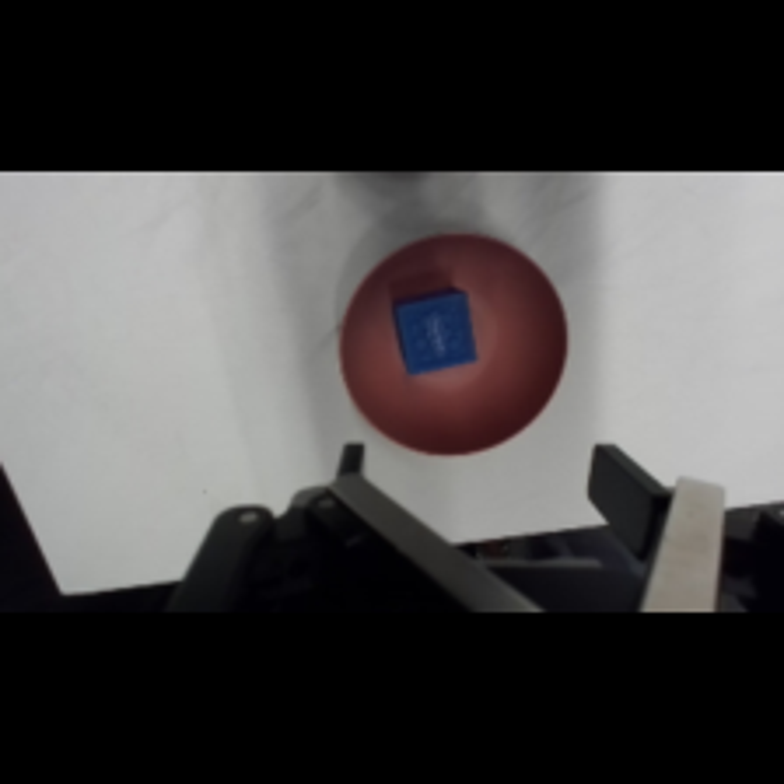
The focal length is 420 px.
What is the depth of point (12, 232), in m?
0.353
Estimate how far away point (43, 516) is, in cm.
43.6
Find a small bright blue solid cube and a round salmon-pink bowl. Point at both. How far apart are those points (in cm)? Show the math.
Small bright blue solid cube: pixel (435, 330), depth: about 34.9 cm
Round salmon-pink bowl: pixel (512, 390), depth: about 36.7 cm
Offset in the image plane: about 8.4 cm
Depth offset = 36.7 - 34.9 = 1.8 cm
Total distance = sqrt(offset in the image plane^2 + depth offset^2) = sqrt(8.4^2 + 1.8^2) = 8.6 cm
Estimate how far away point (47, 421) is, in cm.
40.5
